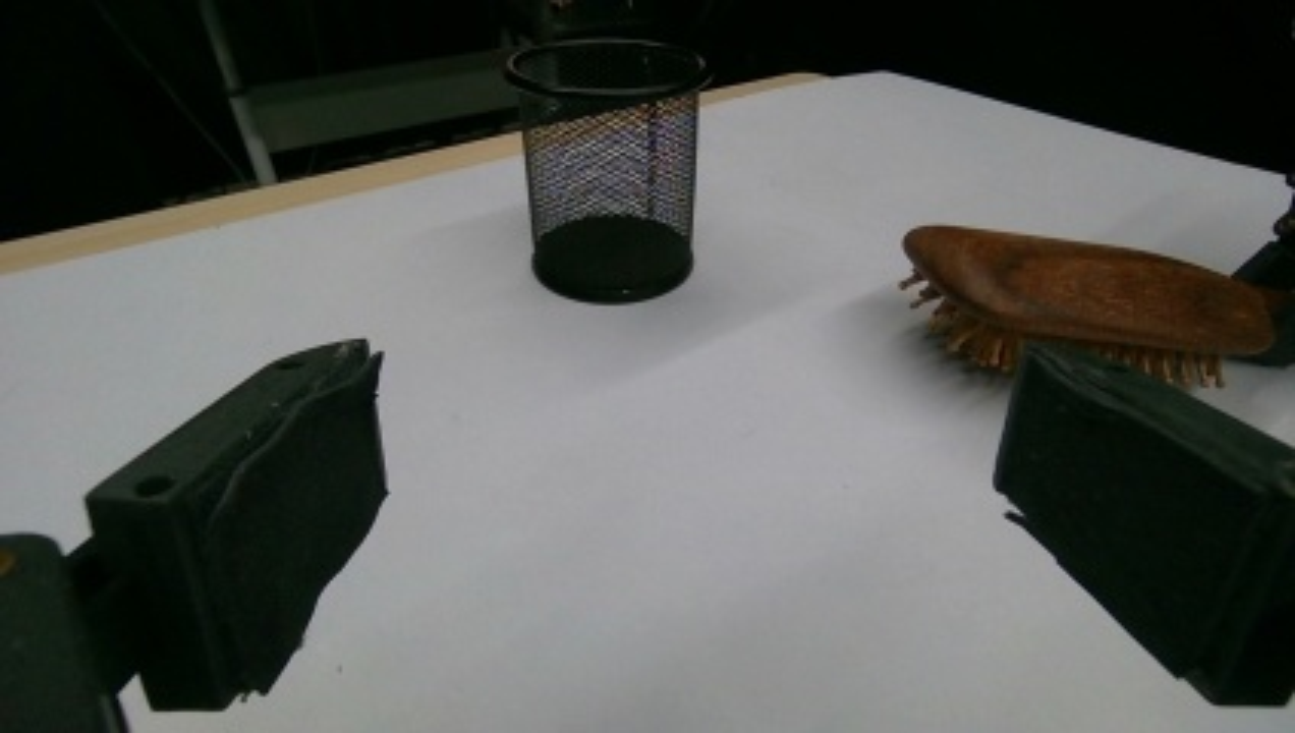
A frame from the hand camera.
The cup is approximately 75 mm in width.
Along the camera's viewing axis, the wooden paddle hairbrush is 252 mm out.
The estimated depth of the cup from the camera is 306 mm.
